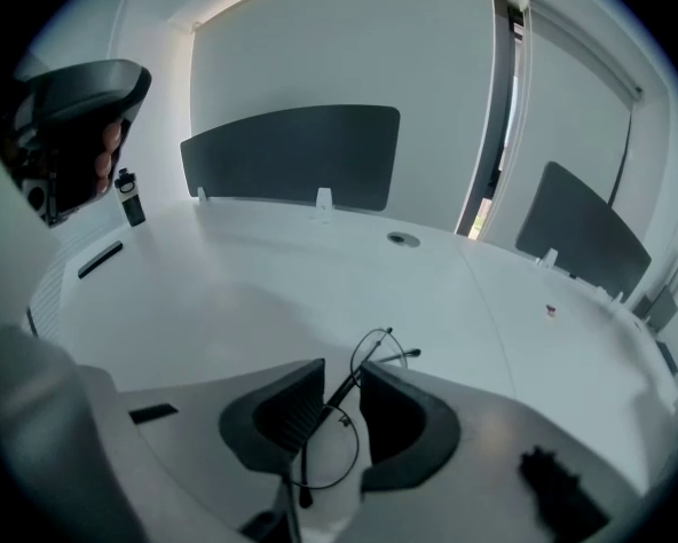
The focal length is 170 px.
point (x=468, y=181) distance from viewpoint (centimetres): 44
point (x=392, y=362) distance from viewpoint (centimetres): 13
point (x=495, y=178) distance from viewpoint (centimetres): 47
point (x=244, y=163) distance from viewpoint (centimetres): 43
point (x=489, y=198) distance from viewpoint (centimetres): 52
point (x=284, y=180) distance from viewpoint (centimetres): 43
